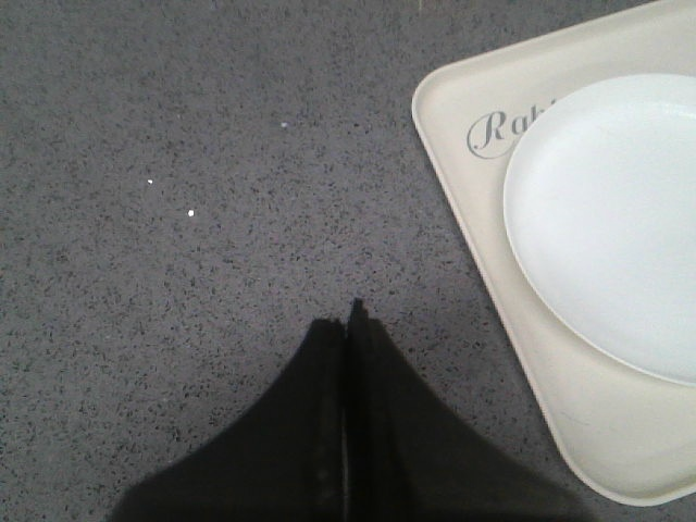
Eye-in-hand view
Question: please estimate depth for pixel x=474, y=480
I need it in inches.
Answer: 2.5in.

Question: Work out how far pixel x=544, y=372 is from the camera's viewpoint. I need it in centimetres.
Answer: 27.4cm.

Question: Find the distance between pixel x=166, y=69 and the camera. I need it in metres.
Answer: 0.397m.

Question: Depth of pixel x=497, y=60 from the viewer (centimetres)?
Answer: 35.9cm.

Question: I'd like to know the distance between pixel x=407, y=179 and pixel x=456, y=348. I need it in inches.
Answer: 4.3in.

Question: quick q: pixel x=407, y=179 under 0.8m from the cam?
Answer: Yes.

